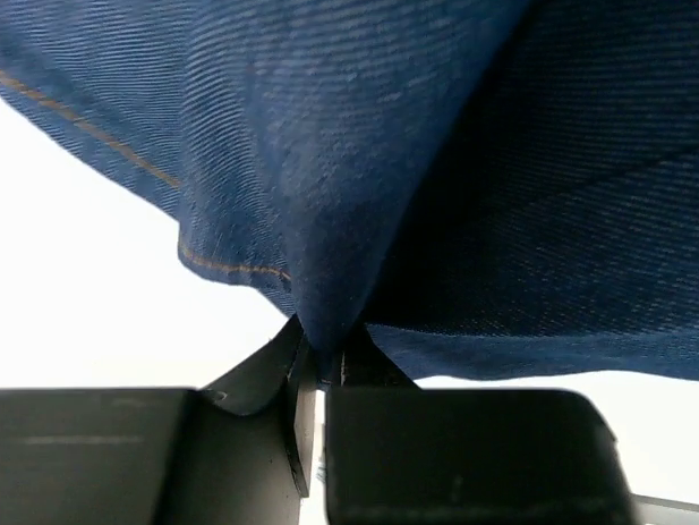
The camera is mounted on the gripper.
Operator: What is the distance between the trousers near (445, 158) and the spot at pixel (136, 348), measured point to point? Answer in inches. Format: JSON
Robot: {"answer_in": 9.6}
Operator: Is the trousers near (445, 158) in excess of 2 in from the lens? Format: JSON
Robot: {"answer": true}
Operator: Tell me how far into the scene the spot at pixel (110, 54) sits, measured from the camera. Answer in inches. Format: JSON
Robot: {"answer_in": 4.0}
